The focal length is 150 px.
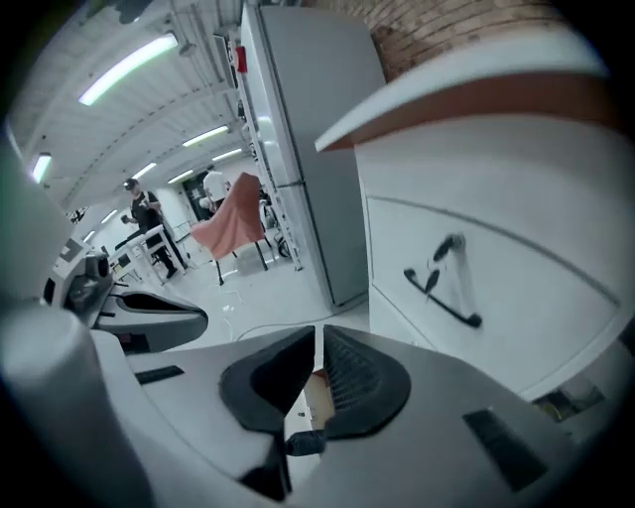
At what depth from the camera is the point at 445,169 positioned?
97 millimetres

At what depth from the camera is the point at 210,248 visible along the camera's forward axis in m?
1.227

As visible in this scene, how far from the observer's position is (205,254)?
231.6 centimetres

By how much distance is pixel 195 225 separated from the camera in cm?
108.1

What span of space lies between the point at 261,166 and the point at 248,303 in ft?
3.233

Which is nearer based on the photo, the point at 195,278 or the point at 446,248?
the point at 446,248

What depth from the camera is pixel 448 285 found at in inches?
5.21

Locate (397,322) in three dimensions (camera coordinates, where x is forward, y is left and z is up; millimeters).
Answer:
(258, -151, -137)

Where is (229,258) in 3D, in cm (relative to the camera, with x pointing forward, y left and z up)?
(184.6, 121.9, -7.4)

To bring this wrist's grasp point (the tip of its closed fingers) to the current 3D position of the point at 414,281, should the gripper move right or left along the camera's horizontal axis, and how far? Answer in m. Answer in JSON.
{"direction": "right", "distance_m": 0.131}

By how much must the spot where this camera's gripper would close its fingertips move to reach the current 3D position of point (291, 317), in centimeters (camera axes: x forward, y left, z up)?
(74.9, 16.6, -34.1)

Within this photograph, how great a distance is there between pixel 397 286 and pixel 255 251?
1861 mm

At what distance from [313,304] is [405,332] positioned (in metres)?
0.732

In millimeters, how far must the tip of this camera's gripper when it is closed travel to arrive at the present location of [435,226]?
153

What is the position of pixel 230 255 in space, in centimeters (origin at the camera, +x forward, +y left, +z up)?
(192.2, 125.3, -3.5)

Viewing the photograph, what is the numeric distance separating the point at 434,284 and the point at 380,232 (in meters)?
0.125

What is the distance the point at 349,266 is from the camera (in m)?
0.739

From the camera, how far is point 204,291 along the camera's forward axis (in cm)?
130.2

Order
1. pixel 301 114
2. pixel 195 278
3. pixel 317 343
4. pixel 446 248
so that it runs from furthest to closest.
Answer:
pixel 195 278 > pixel 317 343 > pixel 301 114 > pixel 446 248

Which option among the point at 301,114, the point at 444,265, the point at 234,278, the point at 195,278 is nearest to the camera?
the point at 444,265

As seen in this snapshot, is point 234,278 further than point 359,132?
Yes

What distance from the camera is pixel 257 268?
145.3 centimetres

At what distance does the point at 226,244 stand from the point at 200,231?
0.839ft

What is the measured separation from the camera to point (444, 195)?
0.361 ft

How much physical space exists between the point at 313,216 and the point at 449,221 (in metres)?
0.487

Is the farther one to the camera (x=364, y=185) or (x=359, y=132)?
(x=364, y=185)

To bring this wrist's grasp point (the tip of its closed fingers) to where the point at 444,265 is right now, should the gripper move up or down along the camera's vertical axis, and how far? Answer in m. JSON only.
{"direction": "up", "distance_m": 0.040}
